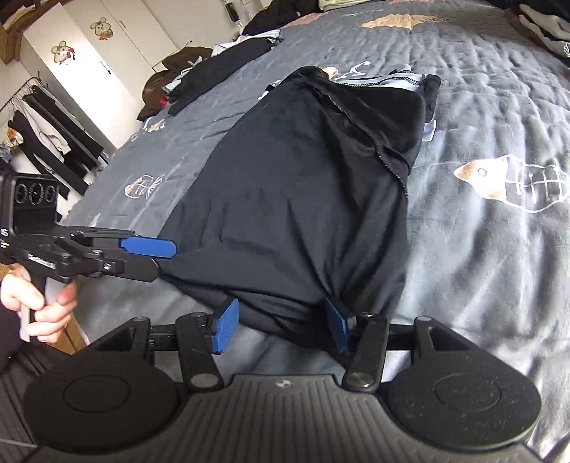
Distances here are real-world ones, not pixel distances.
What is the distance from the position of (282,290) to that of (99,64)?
2.433 metres

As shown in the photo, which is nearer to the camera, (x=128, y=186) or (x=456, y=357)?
(x=456, y=357)

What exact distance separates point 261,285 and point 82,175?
2366 millimetres

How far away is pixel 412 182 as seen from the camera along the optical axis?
185 mm

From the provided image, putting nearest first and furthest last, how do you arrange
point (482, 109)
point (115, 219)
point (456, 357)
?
point (456, 357), point (482, 109), point (115, 219)

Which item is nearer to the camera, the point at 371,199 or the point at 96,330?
the point at 371,199

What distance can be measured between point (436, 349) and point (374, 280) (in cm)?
6.8

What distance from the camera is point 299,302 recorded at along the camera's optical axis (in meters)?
0.158

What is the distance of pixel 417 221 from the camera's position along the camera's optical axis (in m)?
0.165

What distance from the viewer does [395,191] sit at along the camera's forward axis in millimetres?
154

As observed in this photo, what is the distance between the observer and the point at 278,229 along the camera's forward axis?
0.628ft

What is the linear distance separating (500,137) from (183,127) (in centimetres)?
59.4

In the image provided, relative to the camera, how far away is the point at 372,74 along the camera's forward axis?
1.069ft

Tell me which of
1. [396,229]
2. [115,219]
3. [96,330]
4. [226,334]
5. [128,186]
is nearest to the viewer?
[226,334]

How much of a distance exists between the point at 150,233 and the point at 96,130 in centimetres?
204.1

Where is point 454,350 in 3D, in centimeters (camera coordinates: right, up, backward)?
(5.2, -3.3, -6.4)

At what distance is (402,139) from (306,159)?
0.082 metres

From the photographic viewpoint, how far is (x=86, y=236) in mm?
215

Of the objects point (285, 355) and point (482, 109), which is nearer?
point (285, 355)

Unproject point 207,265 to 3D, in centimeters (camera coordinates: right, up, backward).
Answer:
(-5.8, -1.9, -20.1)

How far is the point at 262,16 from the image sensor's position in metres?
1.126

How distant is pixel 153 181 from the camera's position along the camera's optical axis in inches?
16.99

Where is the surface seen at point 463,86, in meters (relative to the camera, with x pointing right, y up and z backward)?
(0.214, 0.183, -0.219)
